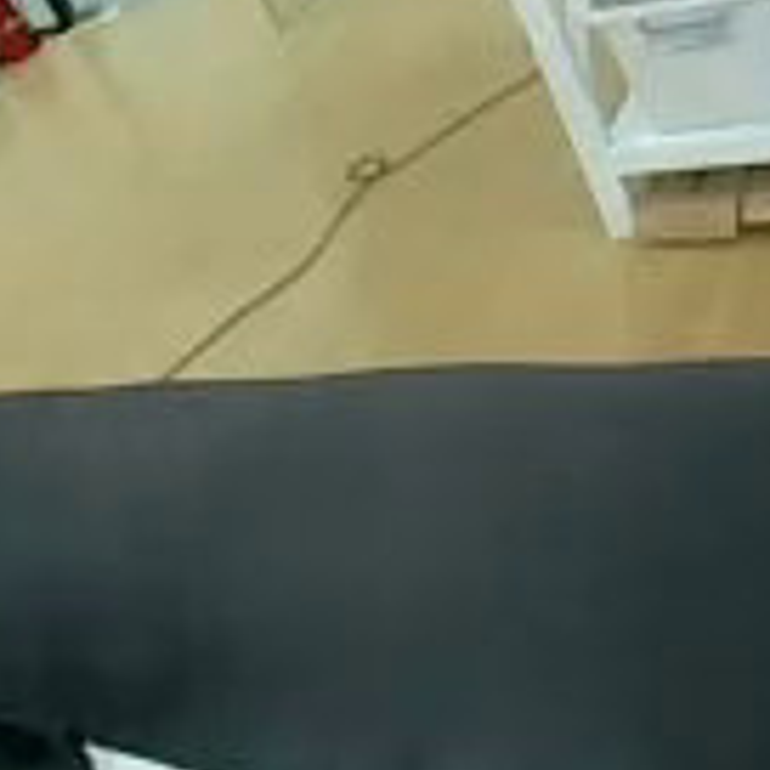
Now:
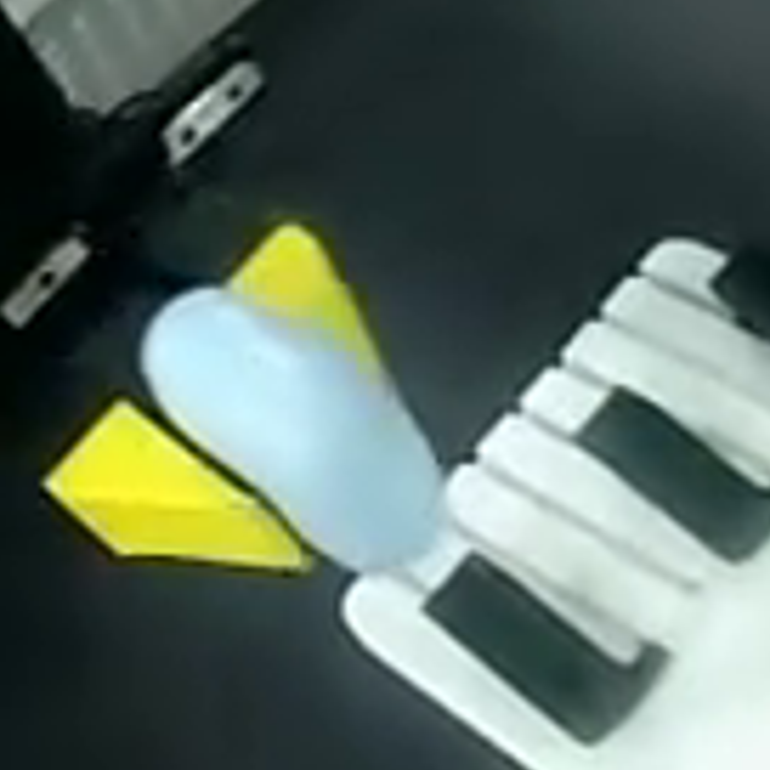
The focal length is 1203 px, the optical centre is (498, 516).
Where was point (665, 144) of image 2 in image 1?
out of view
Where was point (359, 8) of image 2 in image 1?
out of view
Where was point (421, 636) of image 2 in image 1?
out of view
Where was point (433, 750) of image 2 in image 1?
out of view
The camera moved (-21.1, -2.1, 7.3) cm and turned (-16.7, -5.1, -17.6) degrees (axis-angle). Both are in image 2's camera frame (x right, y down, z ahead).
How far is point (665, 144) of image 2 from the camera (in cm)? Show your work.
Same point in image 1: out of view, so can't triangulate
Depth by eye ≈ 39.8 cm
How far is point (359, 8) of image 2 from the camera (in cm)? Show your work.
Same point in image 1: out of view, so can't triangulate
Depth by eye ≈ 49.2 cm
